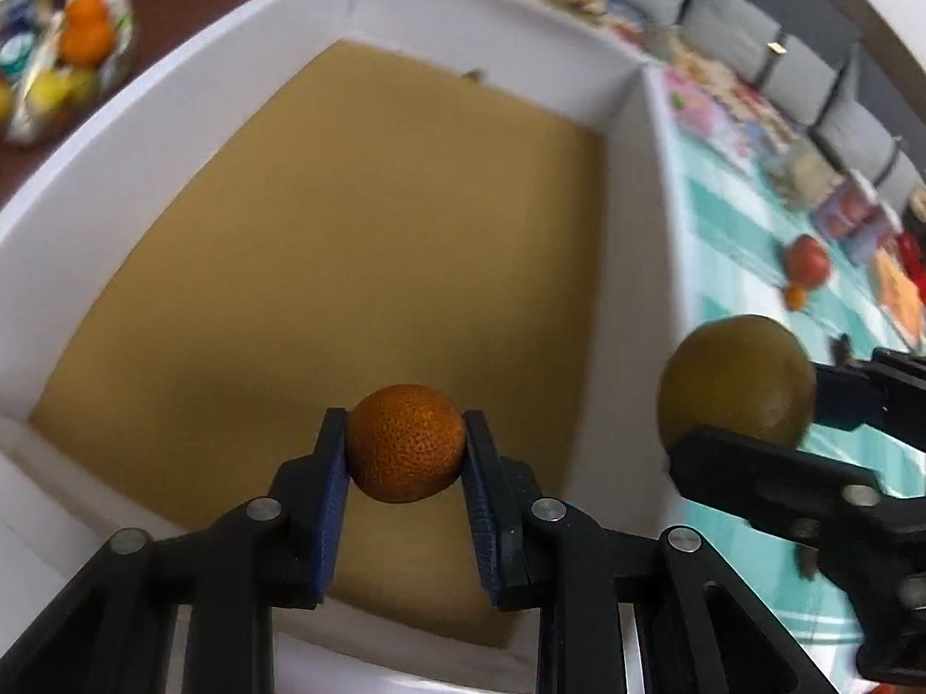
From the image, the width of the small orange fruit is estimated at three centimetres.
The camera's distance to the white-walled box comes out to twenty-eight centimetres.
